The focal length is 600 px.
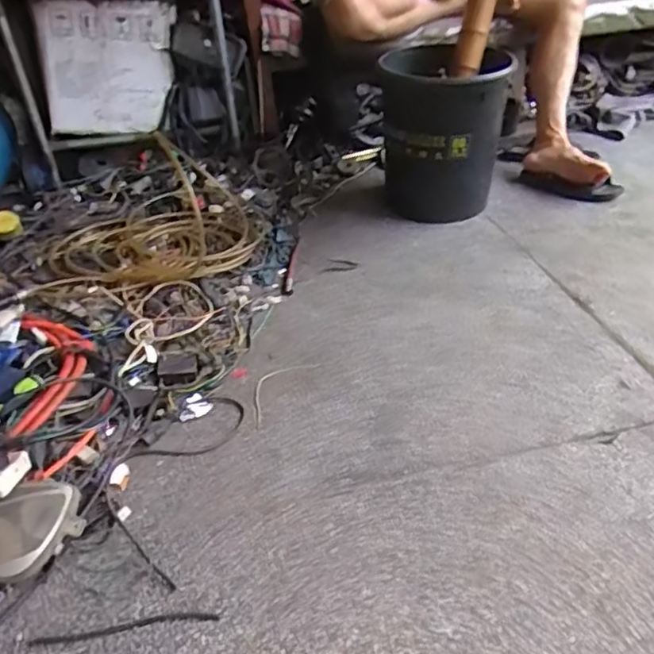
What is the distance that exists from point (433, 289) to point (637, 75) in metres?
1.67

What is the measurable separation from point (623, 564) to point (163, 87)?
1574mm

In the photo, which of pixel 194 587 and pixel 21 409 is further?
pixel 21 409

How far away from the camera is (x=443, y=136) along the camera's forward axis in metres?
1.45

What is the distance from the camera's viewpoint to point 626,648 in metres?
0.69

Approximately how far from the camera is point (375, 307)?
1.25 m

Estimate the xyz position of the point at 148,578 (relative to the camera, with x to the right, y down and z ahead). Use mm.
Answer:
(-229, 323, 769)

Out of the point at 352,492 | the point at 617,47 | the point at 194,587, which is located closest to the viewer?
the point at 194,587

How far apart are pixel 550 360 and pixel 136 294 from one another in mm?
807

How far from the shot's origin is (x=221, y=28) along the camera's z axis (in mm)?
1589

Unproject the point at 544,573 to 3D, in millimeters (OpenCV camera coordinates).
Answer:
(275, 311, 757)

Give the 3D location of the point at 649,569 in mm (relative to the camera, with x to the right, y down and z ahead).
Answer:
(410, 308, 762)

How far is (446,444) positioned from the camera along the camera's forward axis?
93.3 cm

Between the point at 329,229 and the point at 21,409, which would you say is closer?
the point at 21,409

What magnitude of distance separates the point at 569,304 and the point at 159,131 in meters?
1.23

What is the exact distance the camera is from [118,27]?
1888 mm

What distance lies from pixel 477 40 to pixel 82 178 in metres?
1.21

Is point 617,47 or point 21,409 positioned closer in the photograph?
point 21,409

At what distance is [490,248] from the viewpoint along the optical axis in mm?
1414

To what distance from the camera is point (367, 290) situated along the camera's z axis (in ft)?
4.27

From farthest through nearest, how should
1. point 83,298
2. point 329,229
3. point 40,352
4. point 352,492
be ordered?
point 329,229 → point 83,298 → point 40,352 → point 352,492

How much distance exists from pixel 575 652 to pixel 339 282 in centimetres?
84.3

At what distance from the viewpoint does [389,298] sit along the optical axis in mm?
1278
